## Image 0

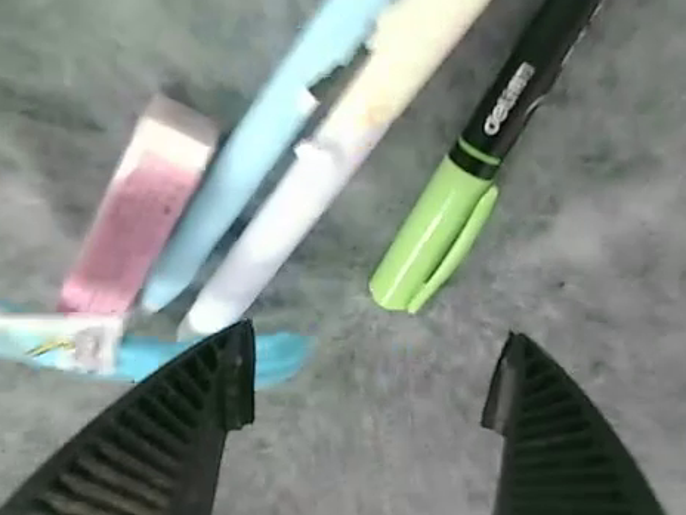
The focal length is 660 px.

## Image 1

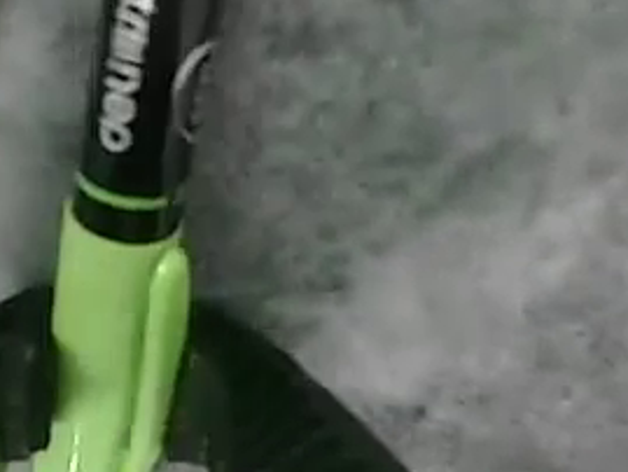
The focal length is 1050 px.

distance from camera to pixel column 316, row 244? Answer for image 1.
Measured from the camera, pixel column 316, row 244 is 112 mm away.
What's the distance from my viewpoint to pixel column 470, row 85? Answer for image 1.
The distance between the lens and pixel column 470, row 85 is 103 mm.
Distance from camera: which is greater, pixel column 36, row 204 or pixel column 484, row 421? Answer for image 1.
Depth comparison of pixel column 36, row 204 and pixel column 484, row 421: the farther is pixel column 484, row 421.
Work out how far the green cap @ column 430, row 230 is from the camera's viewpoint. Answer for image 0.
The image puts the green cap @ column 430, row 230 at a depth of 153 mm.
